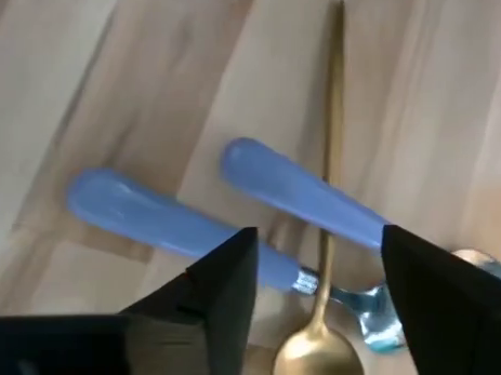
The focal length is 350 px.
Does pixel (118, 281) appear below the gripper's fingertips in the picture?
yes
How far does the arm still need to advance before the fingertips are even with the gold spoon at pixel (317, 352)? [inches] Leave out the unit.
0.5
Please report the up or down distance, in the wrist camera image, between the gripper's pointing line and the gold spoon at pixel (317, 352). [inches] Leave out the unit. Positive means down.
2.3
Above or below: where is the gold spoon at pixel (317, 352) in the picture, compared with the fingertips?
below
